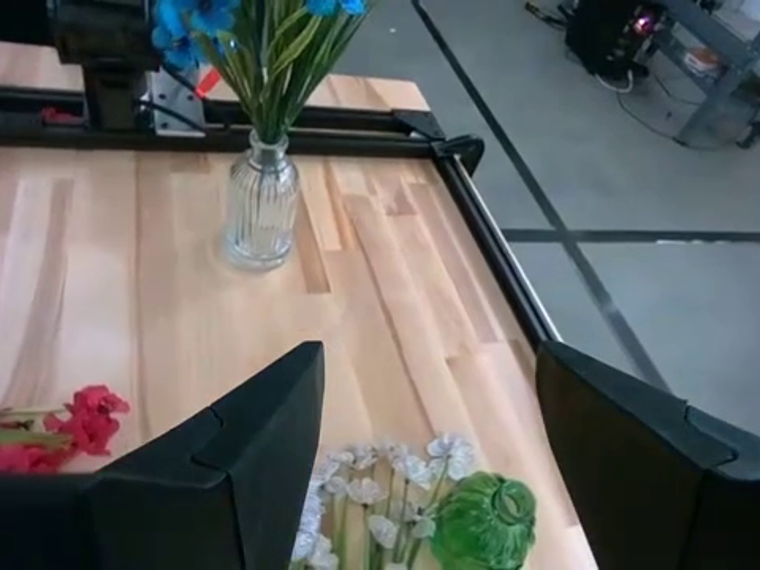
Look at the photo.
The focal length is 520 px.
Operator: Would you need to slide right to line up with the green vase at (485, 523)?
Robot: Yep.
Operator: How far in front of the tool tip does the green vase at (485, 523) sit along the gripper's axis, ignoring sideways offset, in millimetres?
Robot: Approximately 154 mm.
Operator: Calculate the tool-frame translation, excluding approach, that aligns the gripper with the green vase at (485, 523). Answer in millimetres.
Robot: Right: 46 mm, down: 204 mm.
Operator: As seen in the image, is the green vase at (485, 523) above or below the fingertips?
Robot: Below.
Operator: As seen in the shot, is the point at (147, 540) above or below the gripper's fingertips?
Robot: Below.
